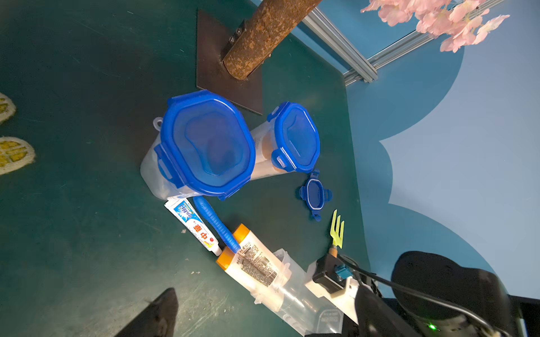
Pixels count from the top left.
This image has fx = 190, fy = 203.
Is the white-blue toothpaste tube @ column 179, row 206 left or right of the gripper, and by how much?
A) left: 0.124 meters B) right: 0.124 meters
A

Is the blue lid @ column 205, row 151 left or right of the gripper, and by how much?
A) right: 0.052 meters B) left: 0.052 meters
B

Estimate the distance from the camera to the blue lid @ column 205, row 151.
A) 0.161 meters B) 0.093 meters C) 0.277 meters
A

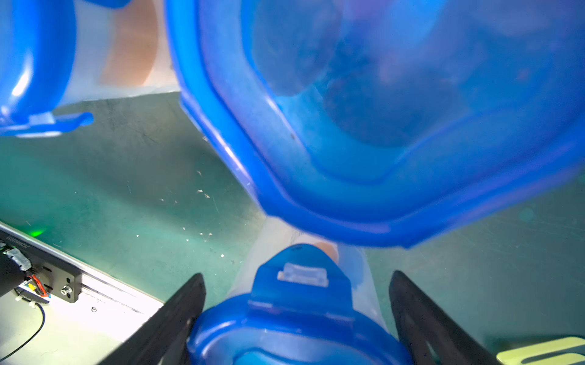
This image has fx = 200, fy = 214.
Estimate the distance from the camera to the blue lid @ column 295, row 322.
A) 0.149 meters B) 0.069 meters
B

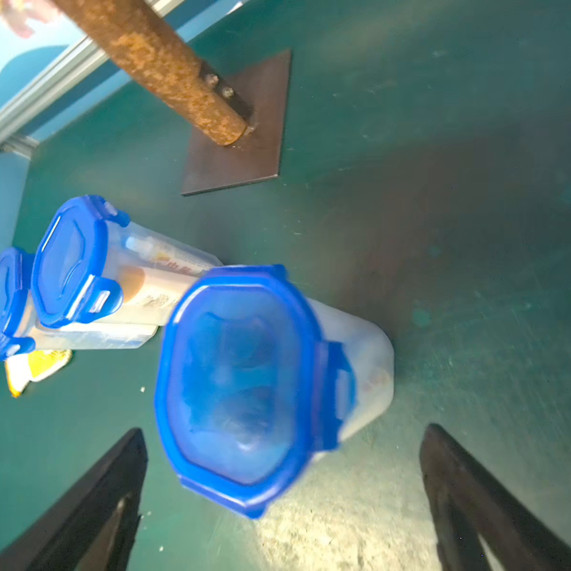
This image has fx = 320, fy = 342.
Estimate the distance from the camera to the blue lid @ column 248, row 413.
A) 0.119 meters B) 0.244 meters
A

